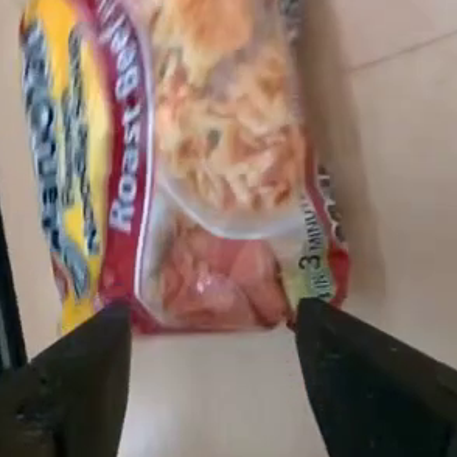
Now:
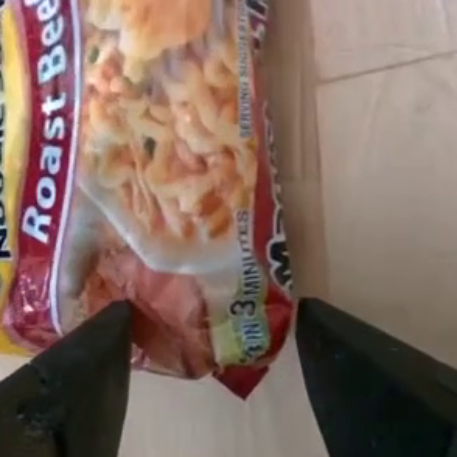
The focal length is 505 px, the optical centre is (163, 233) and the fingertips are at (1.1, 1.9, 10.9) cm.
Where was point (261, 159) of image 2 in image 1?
[308, 136]
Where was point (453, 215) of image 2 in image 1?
out of view
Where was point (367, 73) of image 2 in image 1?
[391, 57]
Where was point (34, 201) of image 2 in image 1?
[117, 197]
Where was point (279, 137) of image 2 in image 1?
[317, 121]
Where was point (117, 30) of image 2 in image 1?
[180, 47]
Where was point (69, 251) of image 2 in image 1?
[150, 234]
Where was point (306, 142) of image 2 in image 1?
[344, 121]
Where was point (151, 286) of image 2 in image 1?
[224, 255]
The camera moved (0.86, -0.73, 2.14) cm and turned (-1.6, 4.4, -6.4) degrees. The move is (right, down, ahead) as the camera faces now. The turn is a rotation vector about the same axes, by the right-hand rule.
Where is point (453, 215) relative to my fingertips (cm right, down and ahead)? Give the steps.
Match in image 1: out of view, so can't triangulate
Estimated depth: about 9.7 cm
Right of the camera = (x - centre x) * depth / focal length = (453 - 163) * 9.7 / 505 = 5.6 cm
Down from the camera = (y - centre y) * depth / focal length = (215 - 233) * 9.7 / 505 = -0.3 cm
Offset = (right, down, depth) - fingertips = (5.6, -0.3, 9.7) - (1.1, 1.9, 10.9) = (4.5, -2.2, -1.2) cm
Between the fingers? no
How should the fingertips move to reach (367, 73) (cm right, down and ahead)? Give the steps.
Match in image 1: (391, 57)
Lens distortion: small
With the camera's turn undone = (391, 57) rotated by (1.6, -4.4, 6.4) degrees = (366, 71)
Parallax in y = 71 - 73 = -2 px, too small to triangulate
Estimated depth: about 10.6 cm
Right of the camera = (x - centre x) * depth / focal length = (367 - 163) * 10.6 / 505 = 4.3 cm
Down from the camera = (y - centre y) * depth / focal length = (73 - 233) * 10.6 / 505 = -3.4 cm
Offset = (right, down, depth) - fingertips = (4.3, -3.4, 10.6) - (1.1, 1.9, 10.9) = (3.2, -5.3, -0.3) cm
Between the fingers? no
